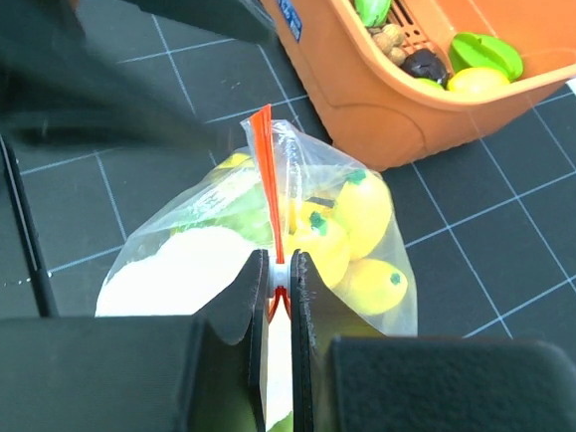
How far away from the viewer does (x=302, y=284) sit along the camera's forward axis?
0.109 meters

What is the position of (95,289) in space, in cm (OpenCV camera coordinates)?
(-17.4, 6.6, 35.0)

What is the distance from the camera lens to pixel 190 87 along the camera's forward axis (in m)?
0.438

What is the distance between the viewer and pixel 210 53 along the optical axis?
1.503 ft

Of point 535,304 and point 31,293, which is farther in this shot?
point 535,304

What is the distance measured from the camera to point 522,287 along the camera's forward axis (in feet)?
1.401

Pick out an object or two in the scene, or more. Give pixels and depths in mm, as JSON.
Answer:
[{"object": "zipper", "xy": [263, 169], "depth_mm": 157}]

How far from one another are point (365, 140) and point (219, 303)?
31.0 cm

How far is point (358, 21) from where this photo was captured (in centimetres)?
29.1

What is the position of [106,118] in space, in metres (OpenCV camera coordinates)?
(-0.064, -0.034, 0.137)

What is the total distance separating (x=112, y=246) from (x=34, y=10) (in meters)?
0.290

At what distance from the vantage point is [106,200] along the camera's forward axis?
37.9 cm

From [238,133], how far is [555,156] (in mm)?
409

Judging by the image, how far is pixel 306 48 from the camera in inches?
15.39

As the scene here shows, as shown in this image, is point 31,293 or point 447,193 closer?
point 31,293

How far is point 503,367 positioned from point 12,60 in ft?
0.413

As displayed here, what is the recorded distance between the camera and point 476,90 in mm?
401

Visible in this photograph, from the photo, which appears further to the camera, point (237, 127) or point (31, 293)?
point (237, 127)
